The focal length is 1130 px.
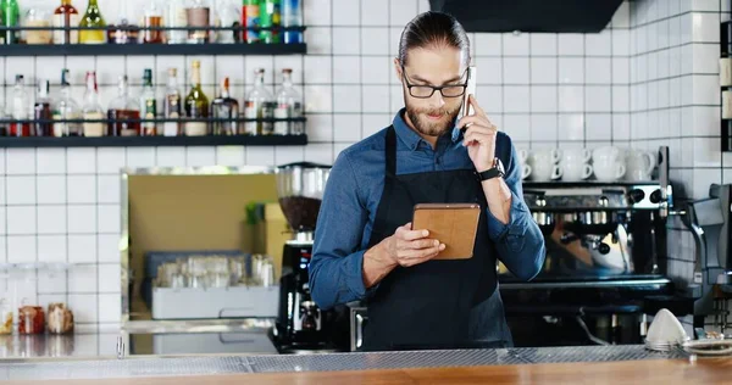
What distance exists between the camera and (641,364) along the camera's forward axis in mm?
2221

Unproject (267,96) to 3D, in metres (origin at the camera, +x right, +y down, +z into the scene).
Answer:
(-0.39, -0.38, 4.48)

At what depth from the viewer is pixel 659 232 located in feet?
14.1

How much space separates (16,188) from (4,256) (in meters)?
0.27

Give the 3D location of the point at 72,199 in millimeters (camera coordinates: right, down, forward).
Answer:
(-1168, 27, 4492)

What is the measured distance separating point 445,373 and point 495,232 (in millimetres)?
549

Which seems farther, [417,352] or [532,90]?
[532,90]

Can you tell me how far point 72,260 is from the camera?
4492mm

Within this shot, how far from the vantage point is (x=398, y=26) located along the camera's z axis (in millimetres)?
4641

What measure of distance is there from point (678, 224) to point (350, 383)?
2614 mm

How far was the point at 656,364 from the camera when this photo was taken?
222 centimetres

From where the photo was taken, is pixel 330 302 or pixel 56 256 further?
pixel 56 256

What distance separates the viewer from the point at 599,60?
477cm

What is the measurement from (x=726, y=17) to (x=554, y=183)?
908 millimetres

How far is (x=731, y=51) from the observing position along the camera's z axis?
164 inches

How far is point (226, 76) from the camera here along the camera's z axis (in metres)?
4.55

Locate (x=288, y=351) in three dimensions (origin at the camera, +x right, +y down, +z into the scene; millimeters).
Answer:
(-278, 572, 4055)

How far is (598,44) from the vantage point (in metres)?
4.77

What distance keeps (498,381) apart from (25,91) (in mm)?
2945

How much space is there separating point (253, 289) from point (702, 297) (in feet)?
5.60

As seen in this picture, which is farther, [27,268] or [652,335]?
[27,268]
